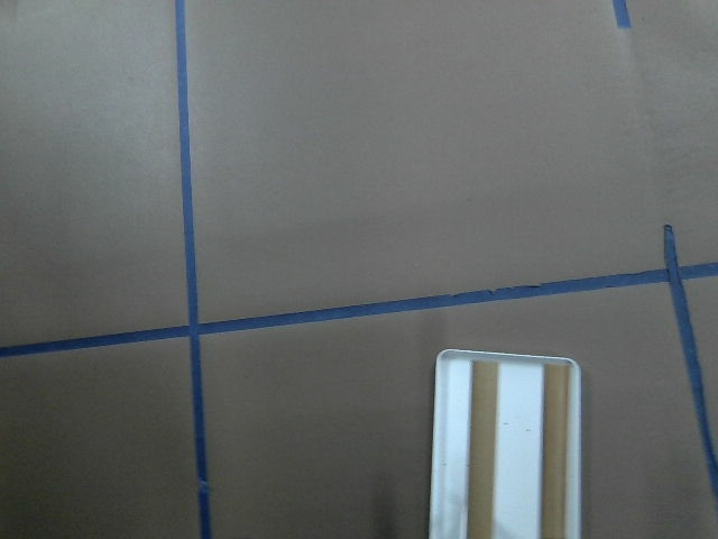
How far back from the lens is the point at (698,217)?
0.39m or so.
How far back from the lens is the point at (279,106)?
0.49m or so.
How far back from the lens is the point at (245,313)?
0.47m or so.
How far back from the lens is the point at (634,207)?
0.41m or so.
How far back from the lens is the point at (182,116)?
0.51m or so.
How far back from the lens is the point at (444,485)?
0.41m or so.
